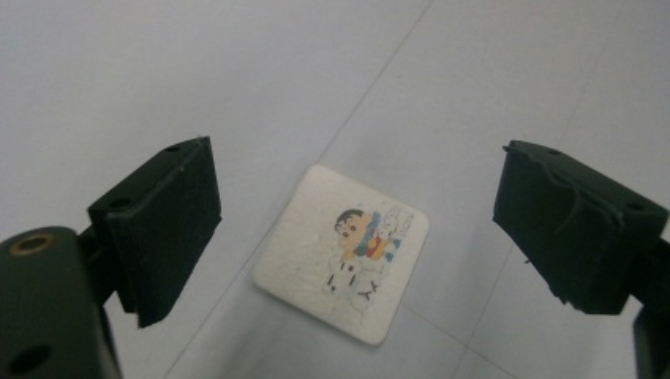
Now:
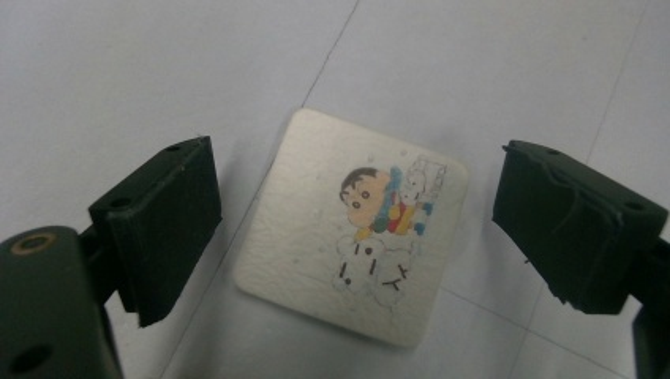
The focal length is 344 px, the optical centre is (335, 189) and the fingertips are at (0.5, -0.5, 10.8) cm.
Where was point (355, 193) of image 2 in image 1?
[345, 226]
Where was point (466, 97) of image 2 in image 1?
[435, 168]
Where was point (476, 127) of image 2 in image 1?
[440, 190]
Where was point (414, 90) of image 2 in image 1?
[398, 160]
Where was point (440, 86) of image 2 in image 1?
[416, 159]
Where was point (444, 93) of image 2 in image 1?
[419, 165]
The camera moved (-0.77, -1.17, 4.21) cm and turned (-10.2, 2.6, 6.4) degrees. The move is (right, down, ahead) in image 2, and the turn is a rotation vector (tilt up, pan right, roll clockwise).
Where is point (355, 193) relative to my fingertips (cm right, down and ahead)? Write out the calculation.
Match in image 1: (345, 226)
Lens distortion: small
Without the rotation = (345, 226) rotated by (10.2, -2.6, -6.4) degrees = (330, 164)
Disparity in y = 164 − 193 = -29 px
Pixels from centre = 164 − 189 = -25 px
Depth = (focal length × move down − pixels from centre × move ahead) ÷ disparity = (344 × (-1.17) − (-25) × 4.21) ÷ (-29) = (-402.48 − (-105.25)) ÷ (-29) = -297.23 ÷ (-29) = 10.2 cm
Right of the camera = (x − centre x) × depth ÷ focal length = (355 − 335) × 10.2 ÷ 344 = 0.6 cm
Down from the camera = (y − centre y) × depth ÷ focal length = (193 − 189) × 10.2 ÷ 344 = 0.1 cm
Offset = (right, down, depth) − fingertips = (0.6, 0.1, 10.2) − (0.5, -0.5, 10.8) = (0.1, 0.6, -0.6) cm
Is that point where the fingertips would close? yes
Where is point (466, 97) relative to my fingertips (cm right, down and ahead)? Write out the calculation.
Match in image 1: (435, 168)
Lens distortion: small
Without the rotation = (435, 168) rotated by (10.2, -2.6, -6.4) degrees = (415, 95)
Disparity in x = 415 − 466 = -51 px
Pixels from centre = 415 − 335 = 80 px
Depth = (focal length × move right − pixels from centre × move ahead) ÷ disparity = (344 × (-0.77) − 80 × 4.21) ÷ (-51) = (-264.88 − 336.8) ÷ (-51) = -601.68 ÷ (-51) = 11.8 cm
Right of the camera = (x − centre x) × depth ÷ focal length = (466 − 335) × 11.8 ÷ 344 = 4.5 cm
Down from the camera = (y − centre y) × depth ÷ focal length = (97 − 189) × 11.8 ÷ 344 = -3.2 cm
Offset = (right, down, depth) − fingertips = (4.5, -3.2, 11.8) − (0.5, -0.5, 10.8) = (4.0, -2.7, 1.0) cm
Is that point where the fingertips would close? no
